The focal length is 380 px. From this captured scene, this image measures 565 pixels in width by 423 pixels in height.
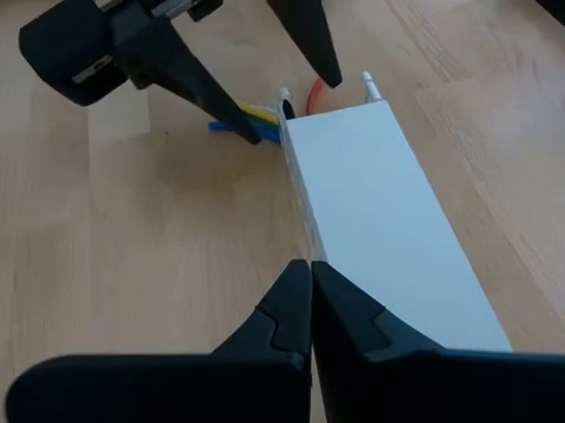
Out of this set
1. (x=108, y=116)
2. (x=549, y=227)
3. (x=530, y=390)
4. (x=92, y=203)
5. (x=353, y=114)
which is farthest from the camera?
(x=108, y=116)

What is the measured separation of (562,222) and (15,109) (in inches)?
14.42

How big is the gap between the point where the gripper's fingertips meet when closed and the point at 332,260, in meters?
0.04

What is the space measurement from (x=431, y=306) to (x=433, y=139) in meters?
0.14

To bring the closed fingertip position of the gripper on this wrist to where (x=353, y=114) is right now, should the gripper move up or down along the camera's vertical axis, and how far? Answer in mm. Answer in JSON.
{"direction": "up", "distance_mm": 65}

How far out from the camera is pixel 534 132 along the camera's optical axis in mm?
238

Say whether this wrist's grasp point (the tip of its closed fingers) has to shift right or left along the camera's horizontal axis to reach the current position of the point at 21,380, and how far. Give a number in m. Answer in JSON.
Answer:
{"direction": "left", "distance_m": 0.032}

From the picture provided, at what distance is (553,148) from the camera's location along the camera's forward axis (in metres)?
0.23

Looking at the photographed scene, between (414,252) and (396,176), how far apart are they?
0.120 ft

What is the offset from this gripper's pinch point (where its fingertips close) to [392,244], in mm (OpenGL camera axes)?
(34, 7, -35)

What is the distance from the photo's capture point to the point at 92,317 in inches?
7.68

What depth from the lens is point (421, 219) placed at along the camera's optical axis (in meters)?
0.15

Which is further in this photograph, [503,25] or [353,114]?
[503,25]

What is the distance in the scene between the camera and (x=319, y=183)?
161 mm

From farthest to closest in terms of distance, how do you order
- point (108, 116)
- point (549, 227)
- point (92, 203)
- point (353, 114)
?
1. point (108, 116)
2. point (92, 203)
3. point (549, 227)
4. point (353, 114)

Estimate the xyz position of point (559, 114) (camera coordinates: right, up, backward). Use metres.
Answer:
(0.173, 0.061, -0.243)

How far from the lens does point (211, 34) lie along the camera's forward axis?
30.7cm

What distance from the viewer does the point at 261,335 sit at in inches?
2.52

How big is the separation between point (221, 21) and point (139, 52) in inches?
6.36

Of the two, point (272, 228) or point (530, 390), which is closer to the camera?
point (530, 390)

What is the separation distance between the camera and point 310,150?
0.565 feet

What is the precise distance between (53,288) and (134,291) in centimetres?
4.7

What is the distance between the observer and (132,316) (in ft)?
0.64

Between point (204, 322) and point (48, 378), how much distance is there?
0.528 ft

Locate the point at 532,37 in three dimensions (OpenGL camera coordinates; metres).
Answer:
(0.180, 0.126, -0.280)

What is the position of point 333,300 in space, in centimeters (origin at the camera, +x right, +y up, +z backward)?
(1.0, -1.8, -7.9)

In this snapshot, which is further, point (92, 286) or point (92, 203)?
point (92, 203)
